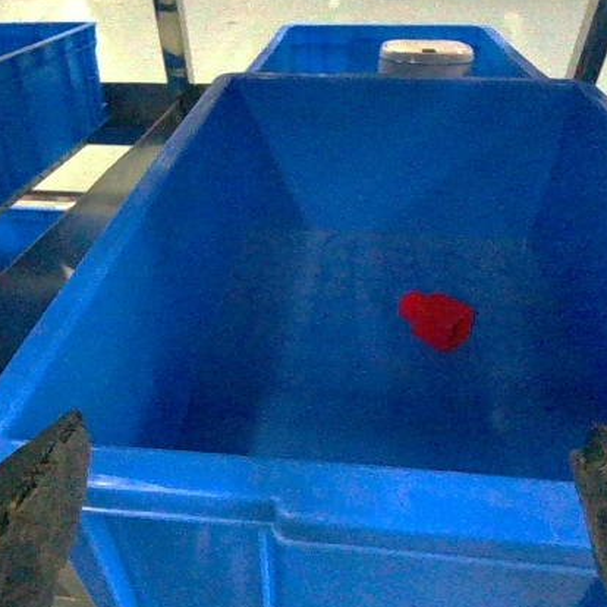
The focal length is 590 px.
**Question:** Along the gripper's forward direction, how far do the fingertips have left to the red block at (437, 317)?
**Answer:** approx. 336 mm

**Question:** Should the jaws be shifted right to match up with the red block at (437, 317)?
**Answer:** yep

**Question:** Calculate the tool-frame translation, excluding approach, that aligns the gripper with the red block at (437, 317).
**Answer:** right: 117 mm, then down: 186 mm

